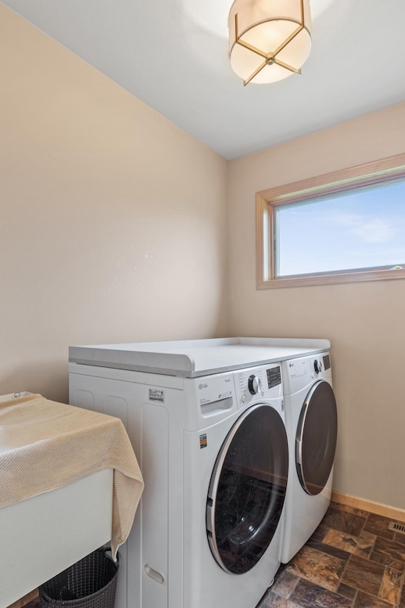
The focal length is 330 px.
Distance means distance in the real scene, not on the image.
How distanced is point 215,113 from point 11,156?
130 cm

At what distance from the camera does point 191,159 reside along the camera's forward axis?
2.41 meters

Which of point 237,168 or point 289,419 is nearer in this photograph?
point 289,419

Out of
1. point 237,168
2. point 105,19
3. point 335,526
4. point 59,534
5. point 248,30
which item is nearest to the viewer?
point 59,534

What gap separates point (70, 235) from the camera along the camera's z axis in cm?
163

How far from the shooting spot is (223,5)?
142cm

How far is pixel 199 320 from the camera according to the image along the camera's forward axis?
2394 millimetres

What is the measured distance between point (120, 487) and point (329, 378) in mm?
1406

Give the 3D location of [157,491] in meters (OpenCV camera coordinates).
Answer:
(-0.15, 0.62, 1.05)

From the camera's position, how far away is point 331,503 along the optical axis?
208 cm

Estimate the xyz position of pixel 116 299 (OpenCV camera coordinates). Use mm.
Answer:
(-471, -21, 1818)

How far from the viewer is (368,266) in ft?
6.97

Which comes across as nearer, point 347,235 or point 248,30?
point 248,30

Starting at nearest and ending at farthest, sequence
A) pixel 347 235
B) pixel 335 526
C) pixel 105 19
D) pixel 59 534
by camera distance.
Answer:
pixel 59 534 → pixel 105 19 → pixel 335 526 → pixel 347 235

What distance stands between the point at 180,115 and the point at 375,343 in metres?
1.91

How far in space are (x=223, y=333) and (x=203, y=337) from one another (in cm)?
28

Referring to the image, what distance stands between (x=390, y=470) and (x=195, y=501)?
157cm

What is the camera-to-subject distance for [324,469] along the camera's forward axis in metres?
1.79

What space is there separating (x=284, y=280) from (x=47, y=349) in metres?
1.64

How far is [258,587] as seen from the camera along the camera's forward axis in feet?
4.18

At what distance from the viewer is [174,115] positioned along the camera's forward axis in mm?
2175

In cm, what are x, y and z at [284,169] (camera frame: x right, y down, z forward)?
(61, -99, 246)

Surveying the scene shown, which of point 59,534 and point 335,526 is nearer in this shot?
point 59,534
